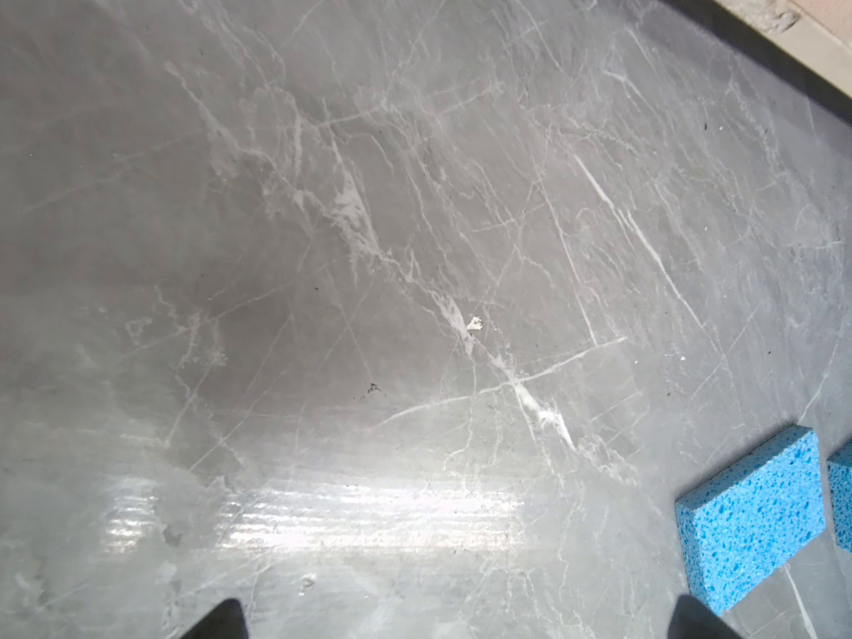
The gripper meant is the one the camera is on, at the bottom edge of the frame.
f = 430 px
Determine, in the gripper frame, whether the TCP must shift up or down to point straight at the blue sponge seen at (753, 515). It's down.
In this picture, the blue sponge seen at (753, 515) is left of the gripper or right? I'm going with right.
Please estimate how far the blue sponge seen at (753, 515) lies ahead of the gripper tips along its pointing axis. Approx. 14.4 cm.
